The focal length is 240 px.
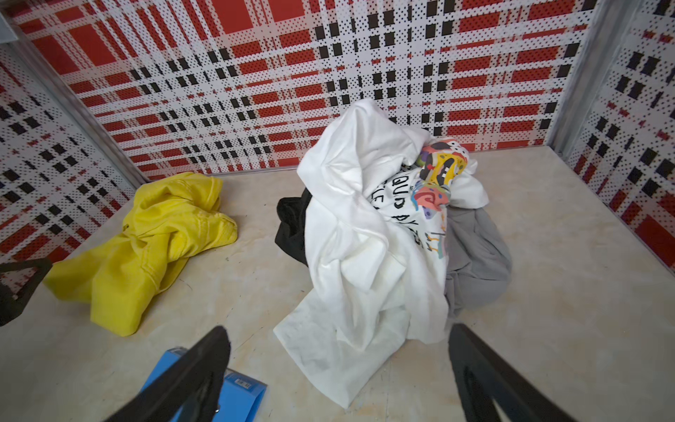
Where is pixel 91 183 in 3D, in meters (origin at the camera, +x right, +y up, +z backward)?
(-0.739, 0.062, -0.695)

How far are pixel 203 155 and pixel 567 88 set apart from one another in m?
0.934

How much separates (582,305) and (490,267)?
0.106 metres

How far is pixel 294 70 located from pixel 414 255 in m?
0.492

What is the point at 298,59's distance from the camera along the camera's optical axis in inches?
20.90

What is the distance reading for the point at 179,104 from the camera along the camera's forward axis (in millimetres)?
633

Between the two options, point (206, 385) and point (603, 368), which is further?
point (603, 368)

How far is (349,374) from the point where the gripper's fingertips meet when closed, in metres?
0.231

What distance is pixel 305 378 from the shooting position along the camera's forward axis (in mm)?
294

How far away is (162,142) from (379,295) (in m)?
0.791

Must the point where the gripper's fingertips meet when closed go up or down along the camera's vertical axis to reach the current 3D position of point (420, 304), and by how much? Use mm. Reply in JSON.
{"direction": "down", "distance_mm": 37}

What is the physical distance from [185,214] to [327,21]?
0.450 meters

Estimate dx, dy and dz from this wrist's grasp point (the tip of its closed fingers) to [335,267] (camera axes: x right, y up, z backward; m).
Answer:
(-0.006, -0.015, -0.176)

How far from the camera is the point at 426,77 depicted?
0.523 m

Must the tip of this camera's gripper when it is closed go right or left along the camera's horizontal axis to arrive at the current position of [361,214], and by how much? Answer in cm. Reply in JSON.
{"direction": "right", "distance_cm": 2.3}

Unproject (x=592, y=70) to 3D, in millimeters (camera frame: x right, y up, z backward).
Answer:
(468, 237, -442)

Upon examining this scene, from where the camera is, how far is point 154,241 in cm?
41.8

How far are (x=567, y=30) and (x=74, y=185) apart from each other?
1.204 meters

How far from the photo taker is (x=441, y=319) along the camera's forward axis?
0.757 feet

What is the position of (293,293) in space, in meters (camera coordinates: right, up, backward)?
(-0.079, -0.132, -0.383)

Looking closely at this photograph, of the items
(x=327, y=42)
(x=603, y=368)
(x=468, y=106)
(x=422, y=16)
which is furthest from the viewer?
(x=468, y=106)

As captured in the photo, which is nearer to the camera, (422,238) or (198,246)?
(422,238)

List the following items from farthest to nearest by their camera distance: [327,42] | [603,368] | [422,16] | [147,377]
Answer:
[327,42] → [422,16] → [147,377] → [603,368]

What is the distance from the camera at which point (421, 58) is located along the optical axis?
499mm

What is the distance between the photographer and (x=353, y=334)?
0.943 feet

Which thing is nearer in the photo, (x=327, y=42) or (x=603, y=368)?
(x=603, y=368)

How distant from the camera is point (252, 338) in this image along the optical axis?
1.121 ft
